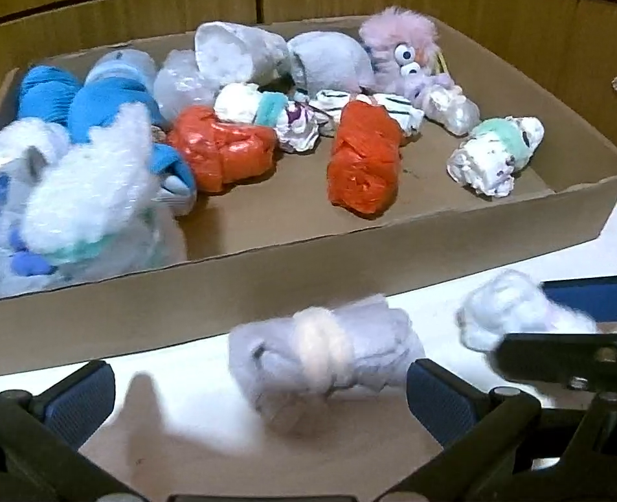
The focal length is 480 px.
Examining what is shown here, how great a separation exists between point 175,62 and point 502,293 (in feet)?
0.71

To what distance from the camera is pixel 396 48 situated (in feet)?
1.00

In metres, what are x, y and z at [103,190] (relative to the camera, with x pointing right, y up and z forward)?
(-0.056, 0.017, 0.124)

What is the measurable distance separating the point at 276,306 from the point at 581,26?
458 millimetres

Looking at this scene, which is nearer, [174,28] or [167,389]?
[167,389]

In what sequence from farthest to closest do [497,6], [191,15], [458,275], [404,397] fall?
[497,6], [191,15], [458,275], [404,397]

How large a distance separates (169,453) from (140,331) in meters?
0.04

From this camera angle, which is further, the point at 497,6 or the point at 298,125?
the point at 497,6

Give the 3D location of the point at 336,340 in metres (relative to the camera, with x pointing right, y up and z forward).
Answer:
(0.008, -0.026, 0.139)

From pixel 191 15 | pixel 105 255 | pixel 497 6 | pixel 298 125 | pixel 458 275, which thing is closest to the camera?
pixel 105 255

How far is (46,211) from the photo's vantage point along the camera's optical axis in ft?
0.40

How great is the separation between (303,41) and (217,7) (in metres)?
0.08

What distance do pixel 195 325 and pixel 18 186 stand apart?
8.3 centimetres

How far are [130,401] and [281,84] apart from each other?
20.5 centimetres

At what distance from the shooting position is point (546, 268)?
21.2 centimetres

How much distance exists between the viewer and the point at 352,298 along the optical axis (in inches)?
7.27

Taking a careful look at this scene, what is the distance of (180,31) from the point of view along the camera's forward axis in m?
0.30

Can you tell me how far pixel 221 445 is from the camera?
0.14 meters

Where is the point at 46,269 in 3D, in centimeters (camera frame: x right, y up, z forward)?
(-8.8, -0.6, 14.4)

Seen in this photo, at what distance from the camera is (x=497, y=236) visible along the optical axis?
0.19 m

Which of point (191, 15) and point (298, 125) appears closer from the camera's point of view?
point (298, 125)

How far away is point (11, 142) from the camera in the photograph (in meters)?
0.19

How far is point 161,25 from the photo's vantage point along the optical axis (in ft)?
0.97
